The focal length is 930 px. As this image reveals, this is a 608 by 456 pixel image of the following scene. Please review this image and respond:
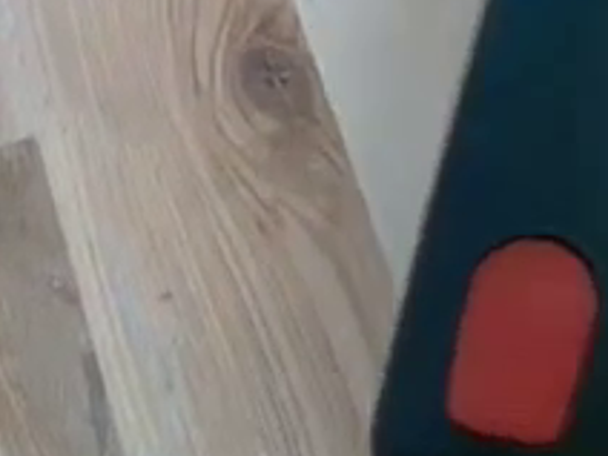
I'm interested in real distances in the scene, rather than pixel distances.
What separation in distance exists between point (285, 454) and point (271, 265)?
2.7 centimetres

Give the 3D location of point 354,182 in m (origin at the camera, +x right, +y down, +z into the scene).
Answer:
(0.008, -0.006, 0.136)

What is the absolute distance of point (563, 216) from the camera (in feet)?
0.262

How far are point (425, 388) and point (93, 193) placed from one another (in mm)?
79

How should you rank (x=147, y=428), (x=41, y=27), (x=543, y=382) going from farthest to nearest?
(x=41, y=27) → (x=147, y=428) → (x=543, y=382)

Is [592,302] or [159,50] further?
[159,50]

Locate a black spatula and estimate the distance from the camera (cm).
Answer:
[554,110], 8.4 cm

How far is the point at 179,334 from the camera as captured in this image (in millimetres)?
133

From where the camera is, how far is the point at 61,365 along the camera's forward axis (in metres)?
0.135

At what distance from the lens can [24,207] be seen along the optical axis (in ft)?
0.474

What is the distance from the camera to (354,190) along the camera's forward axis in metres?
0.135

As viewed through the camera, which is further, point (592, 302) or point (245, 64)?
point (245, 64)

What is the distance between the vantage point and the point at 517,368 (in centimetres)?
7.6

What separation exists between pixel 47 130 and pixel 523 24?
0.276ft

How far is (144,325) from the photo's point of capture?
135 millimetres

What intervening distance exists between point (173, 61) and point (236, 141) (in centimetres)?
1.7

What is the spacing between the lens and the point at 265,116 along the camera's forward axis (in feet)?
0.466

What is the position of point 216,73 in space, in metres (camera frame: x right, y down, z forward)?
(-0.013, -0.023, 0.146)
